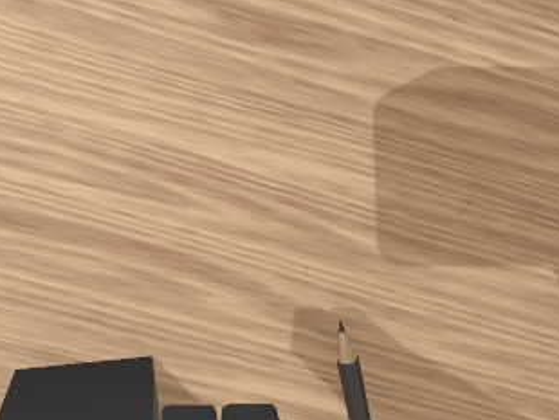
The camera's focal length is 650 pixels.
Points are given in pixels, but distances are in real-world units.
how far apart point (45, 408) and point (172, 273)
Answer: 0.065m
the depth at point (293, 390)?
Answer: 0.252m
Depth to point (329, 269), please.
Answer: 0.241m
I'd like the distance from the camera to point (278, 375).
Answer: 0.249m
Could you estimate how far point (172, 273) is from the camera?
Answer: 0.230m
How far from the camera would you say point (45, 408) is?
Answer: 0.202m
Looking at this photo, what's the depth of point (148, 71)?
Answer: 0.211m
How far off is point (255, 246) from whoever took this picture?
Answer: 0.234m
